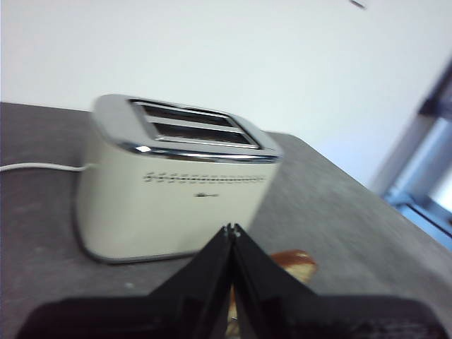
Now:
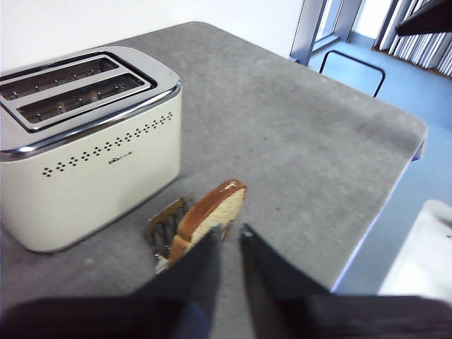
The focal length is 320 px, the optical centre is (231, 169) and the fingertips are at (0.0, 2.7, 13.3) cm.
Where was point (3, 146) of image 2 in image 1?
[132, 139]
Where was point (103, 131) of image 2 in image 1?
[206, 164]
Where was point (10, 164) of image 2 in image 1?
[126, 156]
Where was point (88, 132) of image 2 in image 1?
[195, 159]
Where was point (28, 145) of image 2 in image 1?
[148, 146]
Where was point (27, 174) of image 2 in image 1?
[132, 170]
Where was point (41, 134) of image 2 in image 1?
[160, 144]
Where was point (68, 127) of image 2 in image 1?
[182, 148]
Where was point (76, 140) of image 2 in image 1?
[183, 160]
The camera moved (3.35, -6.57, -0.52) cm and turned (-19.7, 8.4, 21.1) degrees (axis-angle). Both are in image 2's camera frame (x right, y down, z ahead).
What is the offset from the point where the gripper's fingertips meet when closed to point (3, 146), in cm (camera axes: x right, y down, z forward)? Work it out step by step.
Same point in image 1: (132, 139)
Lens distortion: small
Corrected for the turn = (132, 139) rotated by (19.7, -8.4, -21.1) degrees = (41, 71)
Parallax in y = 71 − 146 = -75 px
Pixels from centre = 71 − 169 = -98 px
Depth = (focal length × move down − pixels from centre × move ahead) ÷ parallax = (320 × (-6.57) − (-98) × (-0.52)) ÷ (-75) = (-2102.4 − 50.96) ÷ (-75) = -2153.36 ÷ (-75) = 28.7 cm
Right of the camera ≈ -20.3 cm
Down from the camera ≈ -2.1 cm
From the fingertips = (right, down, depth) − fingertips = (-20.3, -2.1, 28.7) − (0.0, 2.7, 13.3) = (-20.3, -4.8, 15.4) cm
Is that point where the fingertips would close? no
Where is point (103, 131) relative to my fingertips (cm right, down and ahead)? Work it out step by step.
Same point in image 1: (206, 164)
Lens distortion: small
Corrected for the turn = (206, 164) rotated by (19.7, -8.4, -21.1) degrees = (134, 69)
Parallax in y = 69 − 131 = -62 px
Pixels from centre = 69 − 169 = -100 px
Depth = (focal length × move down − pixels from centre × move ahead) ÷ parallax = (320 × (-6.57) − (-100) × (-0.52)) ÷ (-62) = (-2102.4 − 52) ÷ (-62) = -2154.4 ÷ (-62) = 34.7 cm
Right of the camera = (x − centre x) × depth ÷ focal length = (103 − 231) × 34.7 ÷ 320 = -13.9 cm
Down from the camera = (y − centre y) × depth ÷ focal length = (131 − 169) × 34.7 ÷ 320 = -4.1 cm
From the fingertips = (right, down, depth) − fingertips = (-13.9, -4.1, 34.7) − (0.0, 2.7, 13.3) = (-13.9, -6.8, 21.4) cm
Is that point where the fingertips would close? no
